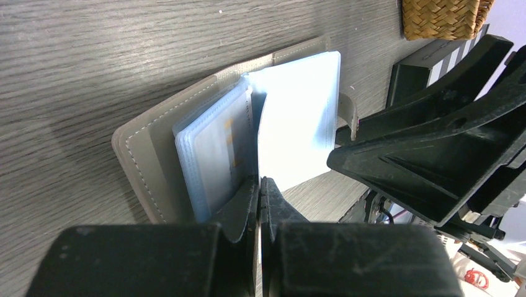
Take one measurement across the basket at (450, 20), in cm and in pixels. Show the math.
Real size ≈ 7.6 cm
Edges: (403, 20), (485, 20)
Size in pixels = 485 - 403 = 82 px
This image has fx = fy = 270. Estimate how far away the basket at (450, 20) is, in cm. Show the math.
Distance = focal length · real size / size in pixels = 270 · 7.6 / 82 = 25.0 cm
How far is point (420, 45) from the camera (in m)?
0.35
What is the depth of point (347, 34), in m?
0.21
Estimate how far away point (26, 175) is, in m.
0.09
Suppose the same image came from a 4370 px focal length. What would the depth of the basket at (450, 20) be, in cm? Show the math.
Distance = focal length · real size / size in pixels = 4370 · 7.6 / 82 = 405.0 cm
